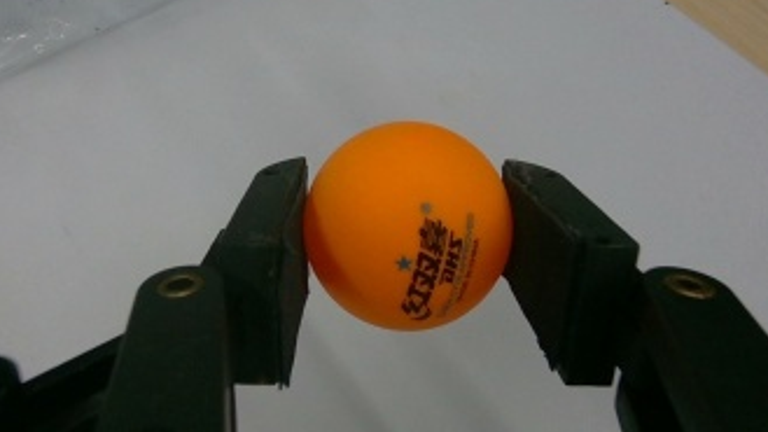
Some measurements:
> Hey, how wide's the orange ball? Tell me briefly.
I'd put it at 3.3 centimeters.
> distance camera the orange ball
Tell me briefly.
Close to 6.9 centimeters.
